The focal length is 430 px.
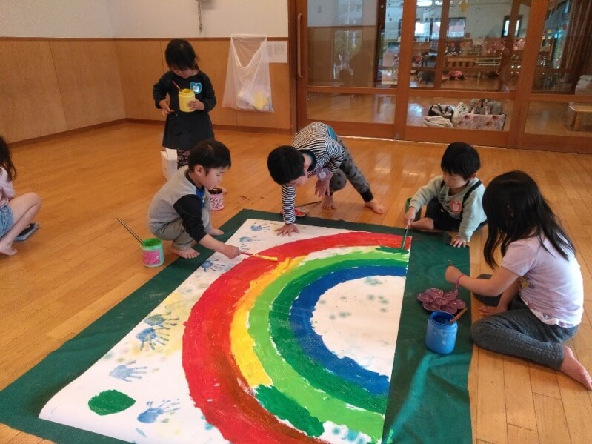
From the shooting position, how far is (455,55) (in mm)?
4198

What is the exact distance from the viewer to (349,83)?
462 cm

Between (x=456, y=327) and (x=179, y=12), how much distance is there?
4814mm

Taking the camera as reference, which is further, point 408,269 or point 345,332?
point 408,269

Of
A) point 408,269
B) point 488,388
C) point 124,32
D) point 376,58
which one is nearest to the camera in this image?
point 488,388

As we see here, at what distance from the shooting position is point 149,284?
1.94 m

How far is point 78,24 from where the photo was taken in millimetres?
4975

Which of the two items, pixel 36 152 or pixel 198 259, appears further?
pixel 36 152

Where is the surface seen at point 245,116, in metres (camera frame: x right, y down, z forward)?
(-0.60, -1.25, 5.04)

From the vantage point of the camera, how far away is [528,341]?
4.76 ft

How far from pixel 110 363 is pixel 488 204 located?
55.2 inches

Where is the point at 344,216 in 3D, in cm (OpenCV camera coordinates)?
(30, -4, 267)

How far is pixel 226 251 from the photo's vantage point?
6.51ft

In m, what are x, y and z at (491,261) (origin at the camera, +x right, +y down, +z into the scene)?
(0.71, 0.14, 1.54)

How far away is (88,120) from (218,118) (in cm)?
159

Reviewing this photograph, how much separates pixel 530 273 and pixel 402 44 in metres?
3.41

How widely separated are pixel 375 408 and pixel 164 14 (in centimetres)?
509

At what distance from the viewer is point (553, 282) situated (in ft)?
4.66

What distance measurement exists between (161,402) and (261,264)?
87 centimetres

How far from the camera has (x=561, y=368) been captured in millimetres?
1420

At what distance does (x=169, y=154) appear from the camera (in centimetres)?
317

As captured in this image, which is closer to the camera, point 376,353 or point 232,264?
point 376,353

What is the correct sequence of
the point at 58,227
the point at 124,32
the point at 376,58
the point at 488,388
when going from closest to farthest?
1. the point at 488,388
2. the point at 58,227
3. the point at 376,58
4. the point at 124,32
